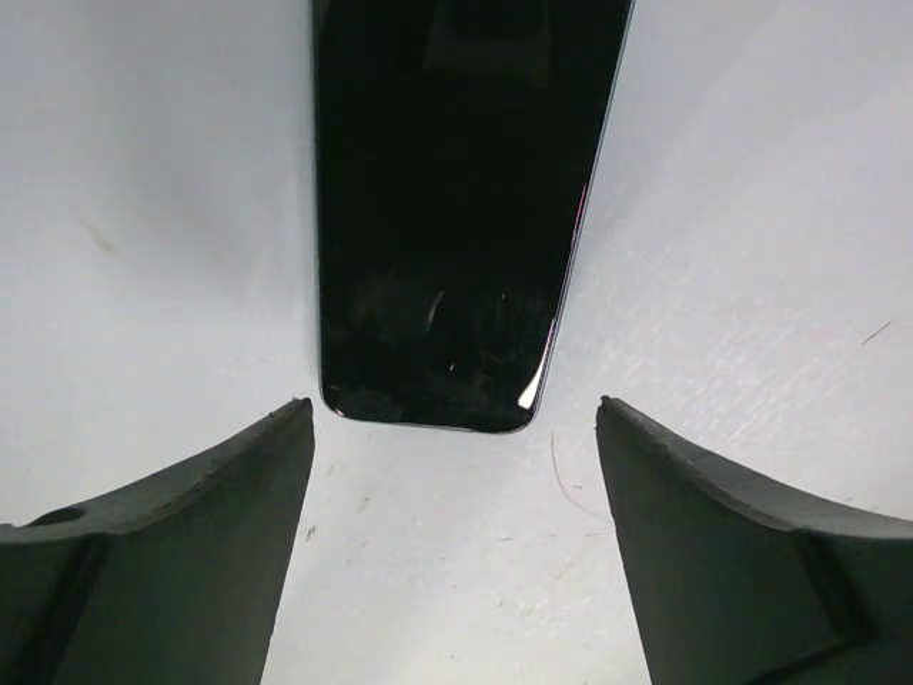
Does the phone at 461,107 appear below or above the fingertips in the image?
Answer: In the image, the phone at 461,107 is above the fingertips.
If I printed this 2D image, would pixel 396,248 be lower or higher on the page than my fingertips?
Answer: Pixel 396,248 is higher in the 2D image.
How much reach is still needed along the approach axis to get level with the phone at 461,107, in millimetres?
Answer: Estimated 51 millimetres.
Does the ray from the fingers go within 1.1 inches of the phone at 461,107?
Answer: No
